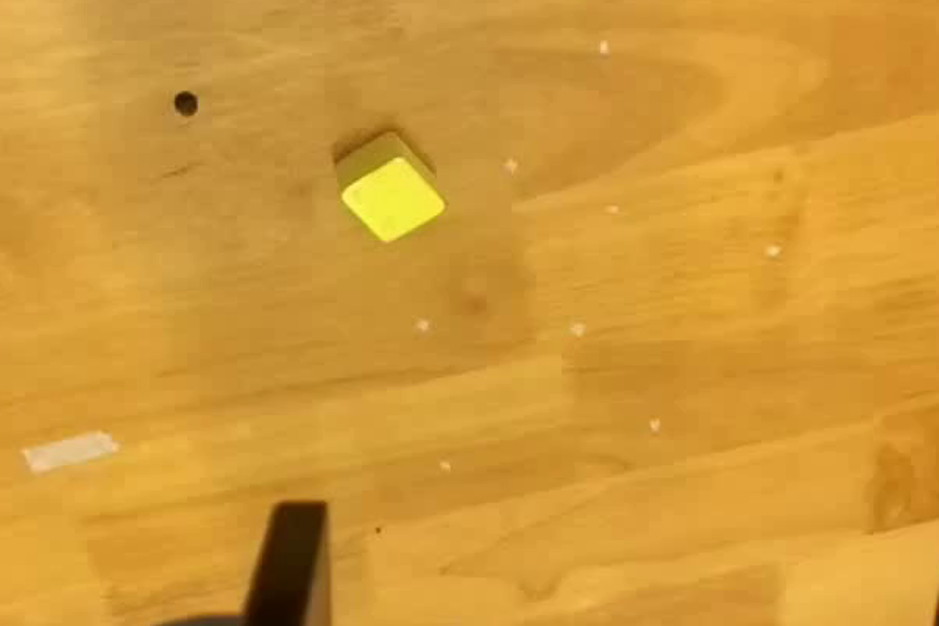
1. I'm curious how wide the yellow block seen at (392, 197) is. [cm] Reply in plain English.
The breadth of the yellow block seen at (392, 197) is about 3 cm.
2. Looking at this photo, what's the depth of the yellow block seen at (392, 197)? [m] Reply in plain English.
From where the picture was taken, the yellow block seen at (392, 197) is about 0.45 m away.
